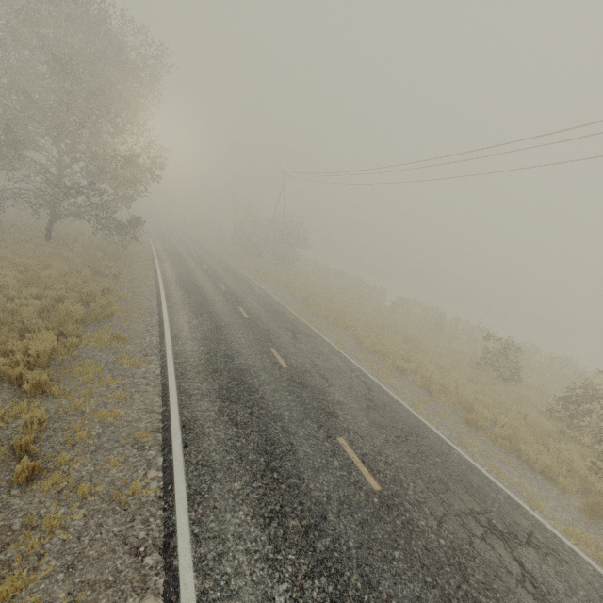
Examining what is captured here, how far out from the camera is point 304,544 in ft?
15.0

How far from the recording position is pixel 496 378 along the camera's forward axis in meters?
16.0

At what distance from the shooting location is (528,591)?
15.6 feet

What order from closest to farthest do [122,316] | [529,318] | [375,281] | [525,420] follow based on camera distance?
[122,316] < [525,420] < [529,318] < [375,281]

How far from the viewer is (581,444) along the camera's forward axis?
410 inches

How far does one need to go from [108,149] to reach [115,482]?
19.2 meters

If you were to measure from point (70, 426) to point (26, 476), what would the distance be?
1324 millimetres

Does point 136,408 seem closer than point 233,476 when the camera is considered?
No

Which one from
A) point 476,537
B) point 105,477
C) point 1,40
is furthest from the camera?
point 1,40

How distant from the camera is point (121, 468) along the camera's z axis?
5297 millimetres

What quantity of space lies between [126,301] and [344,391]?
10.1 m

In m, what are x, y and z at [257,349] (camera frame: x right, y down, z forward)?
(-1.62, 1.76, 11.16)

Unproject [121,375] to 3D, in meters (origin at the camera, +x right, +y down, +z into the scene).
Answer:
(-4.74, 1.94, 7.92)

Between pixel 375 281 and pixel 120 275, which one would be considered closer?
pixel 120 275

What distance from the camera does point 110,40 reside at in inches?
607

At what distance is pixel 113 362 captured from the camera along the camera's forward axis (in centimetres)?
841

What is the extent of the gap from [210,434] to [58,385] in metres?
3.80

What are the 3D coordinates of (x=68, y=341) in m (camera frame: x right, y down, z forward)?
(-6.45, 1.11, 8.34)

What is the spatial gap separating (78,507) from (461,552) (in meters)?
6.18

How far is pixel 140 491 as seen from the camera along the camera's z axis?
4895 millimetres

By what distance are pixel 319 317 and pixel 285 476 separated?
13736mm

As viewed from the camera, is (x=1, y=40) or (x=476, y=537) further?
(x=1, y=40)

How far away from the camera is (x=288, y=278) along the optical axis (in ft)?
96.8
